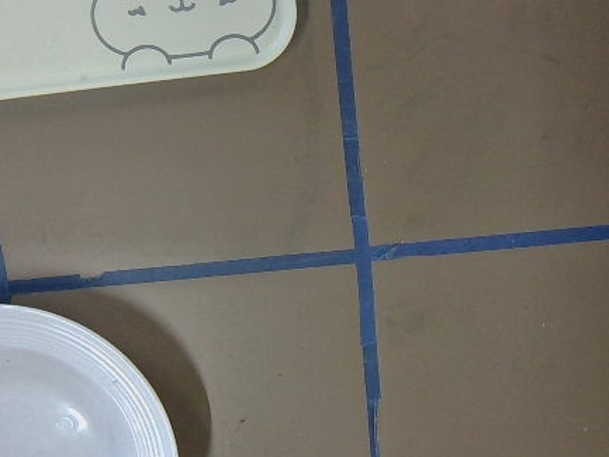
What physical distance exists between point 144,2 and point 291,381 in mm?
267

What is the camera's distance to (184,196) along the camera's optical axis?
1.436ft

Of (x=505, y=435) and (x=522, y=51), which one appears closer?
(x=522, y=51)

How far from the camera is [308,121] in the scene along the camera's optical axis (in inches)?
16.75

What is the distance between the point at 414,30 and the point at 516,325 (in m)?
0.206

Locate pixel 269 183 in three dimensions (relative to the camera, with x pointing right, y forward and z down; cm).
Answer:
(-2.3, 43.3, -3.0)

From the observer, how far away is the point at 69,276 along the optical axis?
1.478ft

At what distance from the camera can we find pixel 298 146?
428 mm

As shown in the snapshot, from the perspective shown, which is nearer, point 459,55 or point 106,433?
point 459,55

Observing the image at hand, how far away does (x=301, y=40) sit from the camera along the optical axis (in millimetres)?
418

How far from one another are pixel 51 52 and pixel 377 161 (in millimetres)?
220

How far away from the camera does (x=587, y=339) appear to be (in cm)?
43.7

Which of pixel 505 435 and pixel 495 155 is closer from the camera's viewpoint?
pixel 495 155

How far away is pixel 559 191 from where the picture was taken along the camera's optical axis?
1.387ft

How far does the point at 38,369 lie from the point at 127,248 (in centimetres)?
10.0

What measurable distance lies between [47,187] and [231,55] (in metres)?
0.151

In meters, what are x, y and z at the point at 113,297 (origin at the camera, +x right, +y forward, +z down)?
(-0.130, 0.451, 0.047)

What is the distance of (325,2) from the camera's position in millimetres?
413

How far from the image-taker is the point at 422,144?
0.423m

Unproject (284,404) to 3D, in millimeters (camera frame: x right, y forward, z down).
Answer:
(-14, 456, 123)

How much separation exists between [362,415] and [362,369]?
0.034 metres
